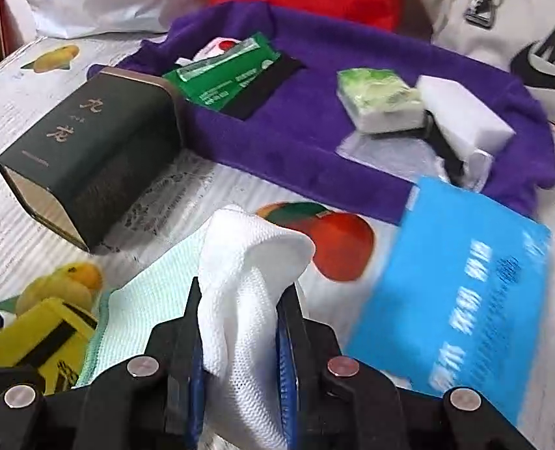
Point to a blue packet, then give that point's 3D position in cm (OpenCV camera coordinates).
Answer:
(456,292), at (8.0, 3.1, 16.5)

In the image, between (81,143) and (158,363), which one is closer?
(158,363)

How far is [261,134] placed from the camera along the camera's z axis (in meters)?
0.263

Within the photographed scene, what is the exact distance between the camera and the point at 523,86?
314 millimetres

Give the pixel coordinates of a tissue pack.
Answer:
(378, 100)

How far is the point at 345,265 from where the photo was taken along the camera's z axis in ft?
0.805

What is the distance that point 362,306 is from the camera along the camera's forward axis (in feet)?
0.752

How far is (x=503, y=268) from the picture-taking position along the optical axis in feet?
0.562

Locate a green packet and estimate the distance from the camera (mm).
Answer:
(228, 71), 340 mm

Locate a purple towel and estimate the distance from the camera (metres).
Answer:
(365, 58), 0.384 metres

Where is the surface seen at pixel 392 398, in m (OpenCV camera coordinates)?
(0.024, 0.035, 0.074)

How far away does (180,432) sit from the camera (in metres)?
0.067

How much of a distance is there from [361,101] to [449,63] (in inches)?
5.41

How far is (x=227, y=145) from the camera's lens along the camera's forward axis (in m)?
0.282

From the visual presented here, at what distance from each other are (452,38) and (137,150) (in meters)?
0.327

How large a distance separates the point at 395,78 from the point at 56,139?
26.2cm

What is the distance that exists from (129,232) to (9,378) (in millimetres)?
140

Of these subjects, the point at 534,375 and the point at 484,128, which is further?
the point at 484,128

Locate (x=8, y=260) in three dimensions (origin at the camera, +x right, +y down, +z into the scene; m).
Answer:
(-0.191, 0.030, 0.240)

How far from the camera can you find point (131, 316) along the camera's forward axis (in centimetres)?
14.0

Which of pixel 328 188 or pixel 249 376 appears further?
pixel 328 188
